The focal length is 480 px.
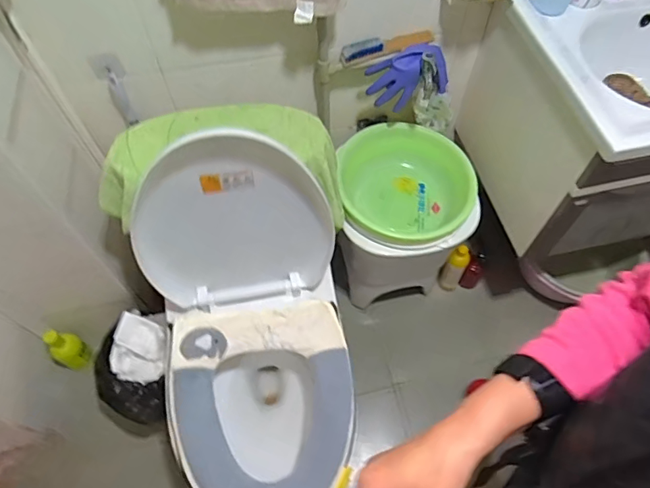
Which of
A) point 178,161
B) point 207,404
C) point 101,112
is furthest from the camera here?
point 101,112

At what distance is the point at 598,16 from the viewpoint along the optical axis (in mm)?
963

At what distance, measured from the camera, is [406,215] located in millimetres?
1230

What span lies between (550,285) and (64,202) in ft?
4.253

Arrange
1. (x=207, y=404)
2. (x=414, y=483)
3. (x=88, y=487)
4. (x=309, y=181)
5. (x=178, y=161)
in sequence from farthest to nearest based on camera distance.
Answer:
(x=88, y=487), (x=207, y=404), (x=309, y=181), (x=178, y=161), (x=414, y=483)

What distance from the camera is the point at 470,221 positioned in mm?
1114

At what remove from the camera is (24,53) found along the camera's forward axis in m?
0.906

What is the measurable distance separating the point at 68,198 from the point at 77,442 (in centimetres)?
70.2

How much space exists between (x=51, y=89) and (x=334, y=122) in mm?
646

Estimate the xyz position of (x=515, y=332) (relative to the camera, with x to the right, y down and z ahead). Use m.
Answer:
(0.605, 0.278, 1.488)

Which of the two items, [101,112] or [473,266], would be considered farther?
[473,266]

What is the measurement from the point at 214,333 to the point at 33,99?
1.911 feet

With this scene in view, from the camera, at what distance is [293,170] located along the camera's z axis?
79.4 centimetres

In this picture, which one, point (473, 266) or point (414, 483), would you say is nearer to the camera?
point (414, 483)

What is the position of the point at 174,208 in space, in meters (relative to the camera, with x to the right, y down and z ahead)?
(-0.272, -0.066, 0.891)

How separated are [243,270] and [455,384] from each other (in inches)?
30.15

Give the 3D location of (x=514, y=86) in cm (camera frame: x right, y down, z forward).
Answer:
(50.7, -42.2, 125.0)

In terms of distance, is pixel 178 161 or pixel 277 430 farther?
pixel 277 430

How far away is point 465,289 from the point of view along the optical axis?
152.1 cm

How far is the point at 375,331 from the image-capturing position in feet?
4.866

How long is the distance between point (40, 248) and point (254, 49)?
24.44 inches

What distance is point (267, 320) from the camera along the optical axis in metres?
1.038

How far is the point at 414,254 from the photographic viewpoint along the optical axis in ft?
3.609
